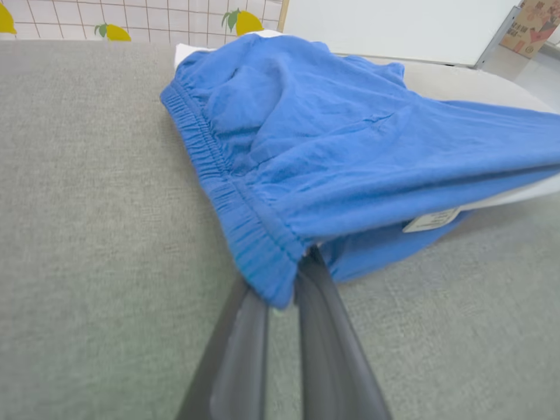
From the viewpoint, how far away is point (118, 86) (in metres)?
0.215

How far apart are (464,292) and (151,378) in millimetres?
173

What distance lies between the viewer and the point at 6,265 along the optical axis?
0.120 metres

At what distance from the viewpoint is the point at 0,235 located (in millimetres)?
126

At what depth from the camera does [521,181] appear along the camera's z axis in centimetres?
17.1

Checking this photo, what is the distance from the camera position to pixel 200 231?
152 millimetres

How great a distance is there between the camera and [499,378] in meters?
0.151

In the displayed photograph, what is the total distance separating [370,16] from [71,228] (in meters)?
1.237

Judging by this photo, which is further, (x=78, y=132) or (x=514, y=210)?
(x=514, y=210)

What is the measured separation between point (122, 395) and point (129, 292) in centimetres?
4.0

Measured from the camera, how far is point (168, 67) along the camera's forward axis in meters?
0.250

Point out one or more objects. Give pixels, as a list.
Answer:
- small white tag (430, 220)
- gathered elastic waistband (226, 193)

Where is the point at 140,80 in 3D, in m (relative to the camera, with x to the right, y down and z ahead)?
(-0.115, -0.107, 0.225)

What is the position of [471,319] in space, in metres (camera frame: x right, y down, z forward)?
(0.108, 0.062, 0.165)

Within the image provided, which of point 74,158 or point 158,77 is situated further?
point 158,77

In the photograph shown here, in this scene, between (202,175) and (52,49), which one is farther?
(52,49)

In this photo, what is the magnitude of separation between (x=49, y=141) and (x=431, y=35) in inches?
57.93

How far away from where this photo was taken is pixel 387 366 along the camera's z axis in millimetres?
138
